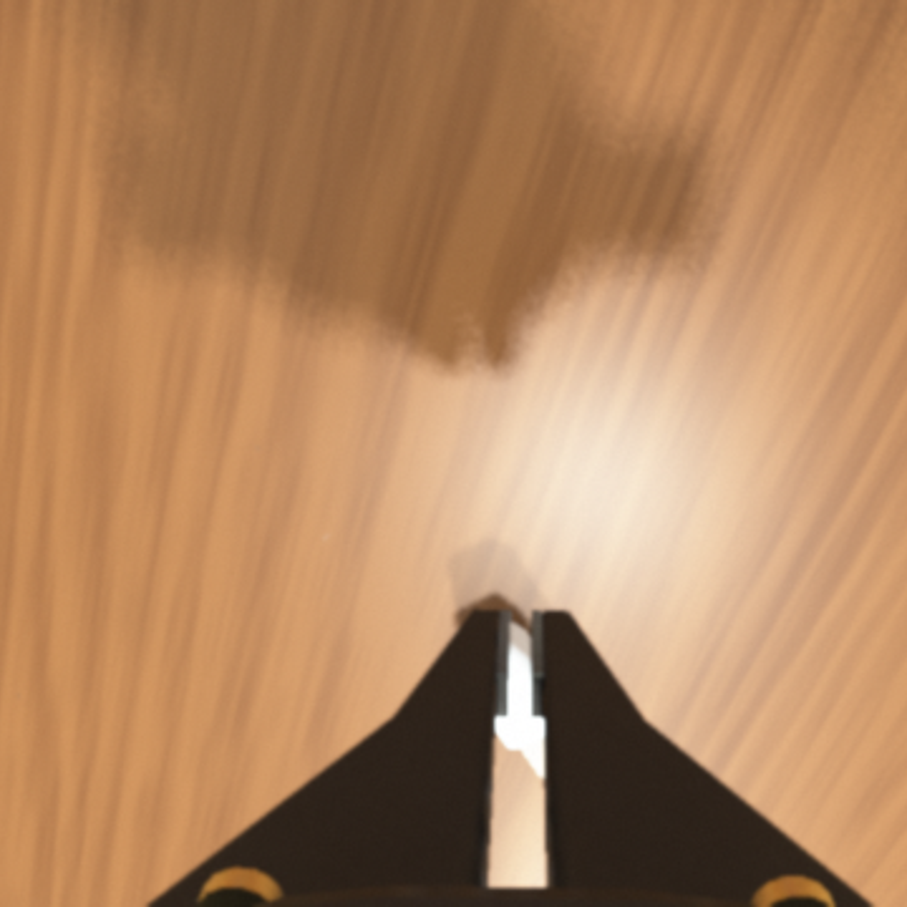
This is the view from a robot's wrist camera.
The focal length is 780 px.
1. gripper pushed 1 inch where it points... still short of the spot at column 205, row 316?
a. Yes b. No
a. Yes
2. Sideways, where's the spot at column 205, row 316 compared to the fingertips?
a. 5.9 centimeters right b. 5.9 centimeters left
b. 5.9 centimeters left
